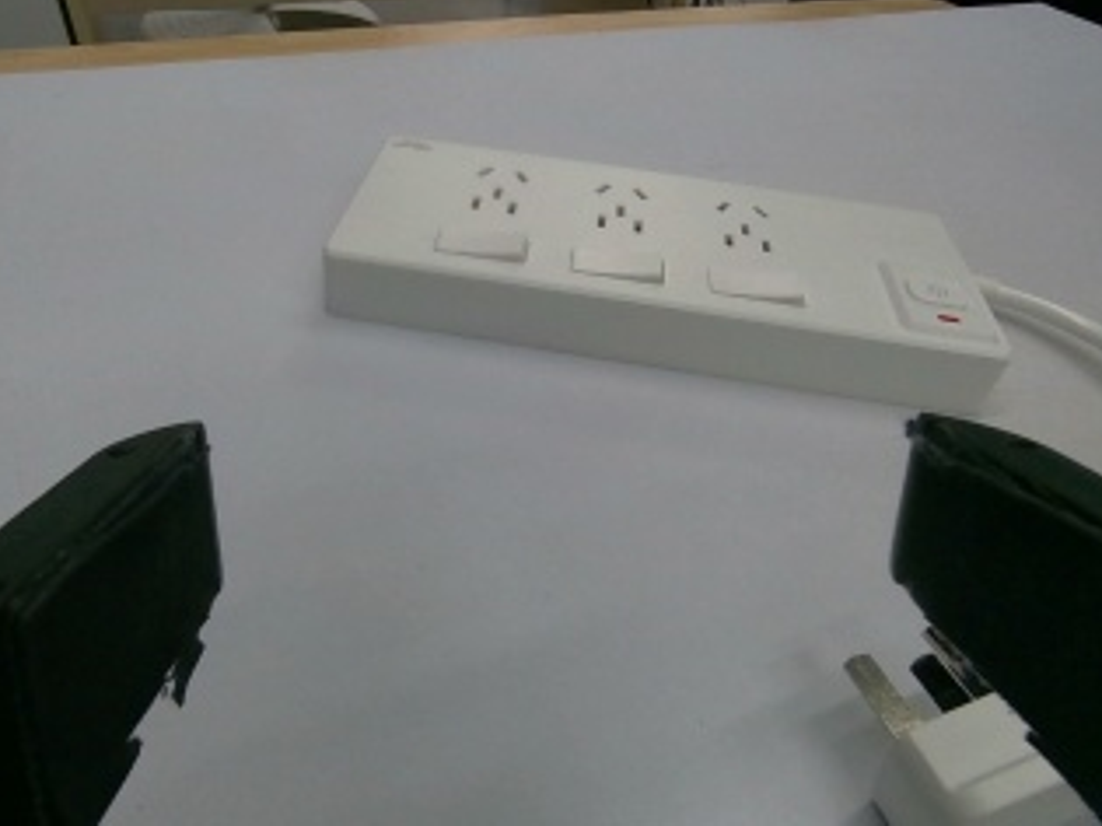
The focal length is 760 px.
> how far away is the white power strip near 680,274 from the camera in this shot
(Unit: centimetres) A rough figure will do.
24 centimeters
> How long is the white power strip near 680,274, as best you can tell, in centimetres? A rough figure will do.
21 centimeters
